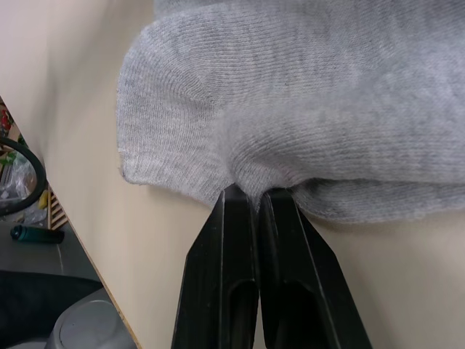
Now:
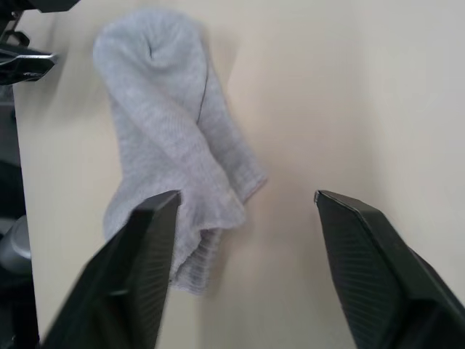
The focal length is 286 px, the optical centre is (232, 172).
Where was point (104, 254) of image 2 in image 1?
on the gripper
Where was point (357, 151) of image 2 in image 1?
out of view
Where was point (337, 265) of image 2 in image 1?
on the gripper
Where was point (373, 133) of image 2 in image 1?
out of view
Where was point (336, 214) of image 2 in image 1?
on the gripper
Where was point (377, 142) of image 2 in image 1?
out of view
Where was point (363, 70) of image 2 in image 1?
out of view
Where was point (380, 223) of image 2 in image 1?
on the gripper
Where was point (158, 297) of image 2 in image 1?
on the gripper
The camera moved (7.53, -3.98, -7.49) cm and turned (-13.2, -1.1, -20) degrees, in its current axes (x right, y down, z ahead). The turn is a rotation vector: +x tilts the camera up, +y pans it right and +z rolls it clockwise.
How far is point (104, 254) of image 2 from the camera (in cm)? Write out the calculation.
Match in image 1: it moves with the camera, so can't triangulate
Estimated depth ≈ 6.7 cm
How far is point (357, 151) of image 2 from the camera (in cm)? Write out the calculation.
Match in image 1: out of view, so can't triangulate
Estimated depth ≈ 12.3 cm
